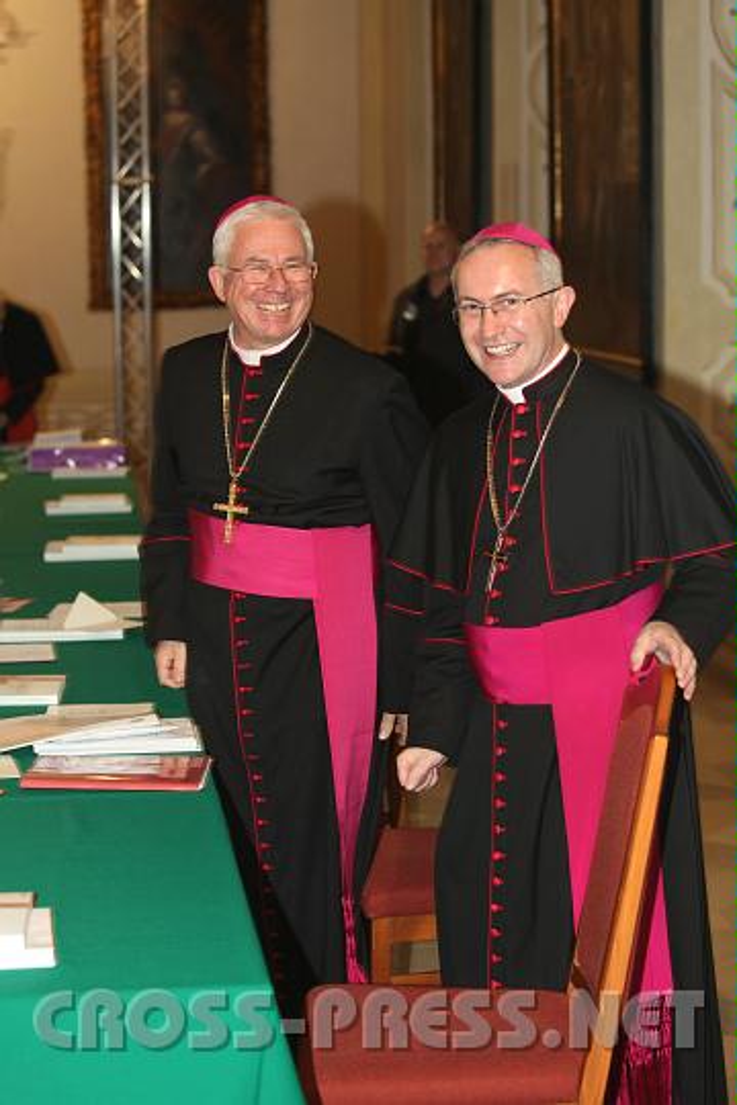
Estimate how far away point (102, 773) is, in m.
2.893
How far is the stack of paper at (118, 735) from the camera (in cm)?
304.5
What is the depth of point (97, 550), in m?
5.305
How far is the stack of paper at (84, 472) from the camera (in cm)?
748.8
